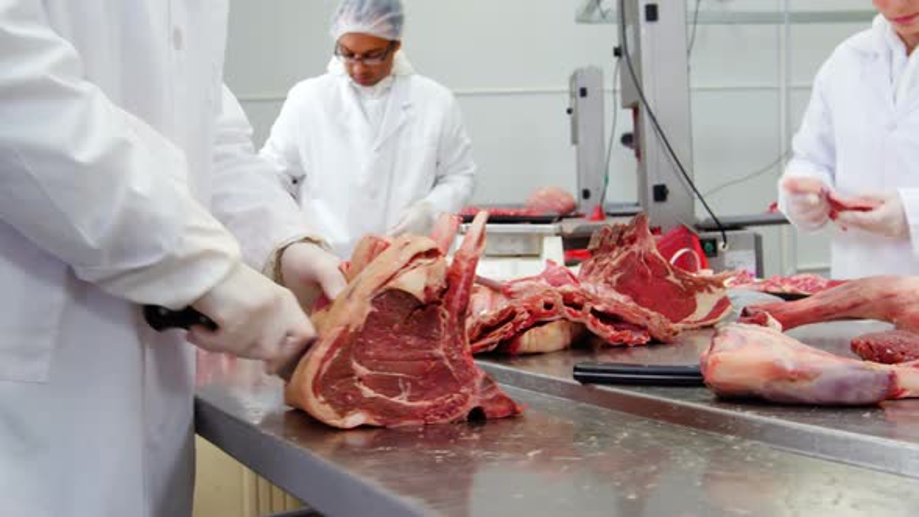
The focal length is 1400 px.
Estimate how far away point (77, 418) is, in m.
1.45
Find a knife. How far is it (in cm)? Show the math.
Pixel: (198, 318)
Edge pixels: (144, 307), (296, 366)
Size in the image = √((296 − 144)² + (366 − 307)²) = 163 px
Physical size ≈ 17.3 cm
Depth = focal length × physical size ÷ size in the image = 1400 × 17.3 ÷ 163 = 148.6 cm
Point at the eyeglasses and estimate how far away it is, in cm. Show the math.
Pixel: (365, 58)
Edge pixels: (335, 56), (391, 52)
Size in the image = √((391 − 335)² + (56 − 52)²) = 56 px
Physical size ≈ 15.2 cm
Depth = focal length × physical size ÷ size in the image = 1400 × 15.2 ÷ 56 = 380.0 cm
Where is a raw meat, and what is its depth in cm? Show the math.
Pixel: (401, 341)
Edge pixels: (335, 425), (485, 217)
Size in the image = √((485 − 335)² + (425 − 217)²) = 256 px
Physical size ≈ 27.9 cm
Depth = focal length × physical size ÷ size in the image = 1400 × 27.9 ÷ 256 = 152.6 cm
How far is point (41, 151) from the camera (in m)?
1.35
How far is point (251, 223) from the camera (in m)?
1.78
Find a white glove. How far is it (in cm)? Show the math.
Pixel: (253, 320)
Edge pixels: (192, 304), (315, 337)
Size in the image = √((315 − 192)² + (337 − 304)²) = 127 px
Physical size ≈ 13.5 cm
Depth = focal length × physical size ÷ size in the image = 1400 × 13.5 ÷ 127 = 148.8 cm
